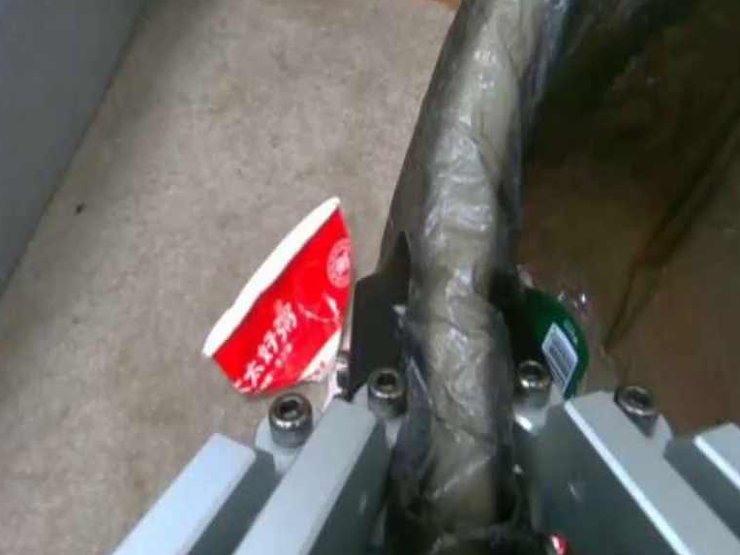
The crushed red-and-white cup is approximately 3.9 in in width.
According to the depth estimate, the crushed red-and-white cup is 17.8 in from the camera.
